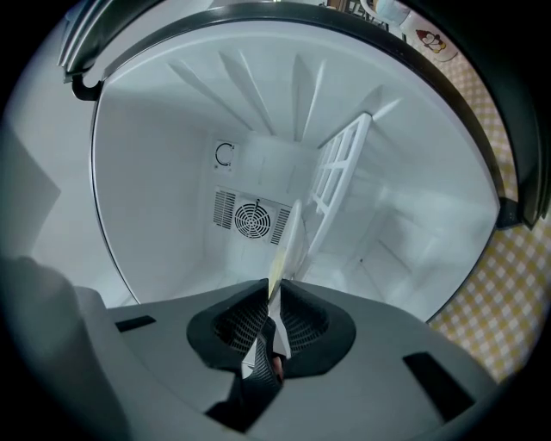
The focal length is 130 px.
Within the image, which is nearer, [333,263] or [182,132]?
[182,132]

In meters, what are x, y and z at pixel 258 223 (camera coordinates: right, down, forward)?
(-0.036, 0.011, 0.276)

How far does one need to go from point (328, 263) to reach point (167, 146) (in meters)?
0.390

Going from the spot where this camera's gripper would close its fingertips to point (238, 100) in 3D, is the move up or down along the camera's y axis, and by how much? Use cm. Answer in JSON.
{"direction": "up", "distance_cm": 16.1}

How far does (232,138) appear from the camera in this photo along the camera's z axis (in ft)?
0.735

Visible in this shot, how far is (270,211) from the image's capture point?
0.263 m

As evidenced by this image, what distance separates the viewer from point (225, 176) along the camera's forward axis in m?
0.255

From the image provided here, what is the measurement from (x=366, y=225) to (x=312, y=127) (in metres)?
0.232

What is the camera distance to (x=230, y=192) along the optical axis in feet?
0.876

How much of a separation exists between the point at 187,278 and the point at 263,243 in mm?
214

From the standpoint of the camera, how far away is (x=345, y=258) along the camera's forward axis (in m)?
0.282

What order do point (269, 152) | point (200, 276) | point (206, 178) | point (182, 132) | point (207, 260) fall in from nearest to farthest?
point (182, 132), point (269, 152), point (206, 178), point (200, 276), point (207, 260)

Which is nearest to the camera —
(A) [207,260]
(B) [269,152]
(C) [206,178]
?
(B) [269,152]

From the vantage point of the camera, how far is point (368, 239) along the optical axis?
0.792 feet

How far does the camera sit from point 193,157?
21.0 centimetres

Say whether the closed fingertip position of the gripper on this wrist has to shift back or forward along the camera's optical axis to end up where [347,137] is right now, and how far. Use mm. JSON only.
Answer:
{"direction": "back", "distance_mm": 23}

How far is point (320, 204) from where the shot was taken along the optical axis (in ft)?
0.358

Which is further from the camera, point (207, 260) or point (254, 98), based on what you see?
point (207, 260)

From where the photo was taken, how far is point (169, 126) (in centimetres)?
13.0

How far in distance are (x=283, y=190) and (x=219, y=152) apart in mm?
156

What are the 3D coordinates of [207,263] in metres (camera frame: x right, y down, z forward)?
(-0.193, 0.128, 0.337)

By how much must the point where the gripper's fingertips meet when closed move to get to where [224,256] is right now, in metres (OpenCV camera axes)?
(-0.131, 0.050, 0.225)

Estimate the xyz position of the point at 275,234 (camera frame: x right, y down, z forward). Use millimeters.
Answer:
(1, 36, 285)

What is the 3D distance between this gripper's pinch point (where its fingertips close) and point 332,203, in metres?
0.081

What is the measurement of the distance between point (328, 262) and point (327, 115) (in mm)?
295

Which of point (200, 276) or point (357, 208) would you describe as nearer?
point (357, 208)

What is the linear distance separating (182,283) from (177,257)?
0.074m
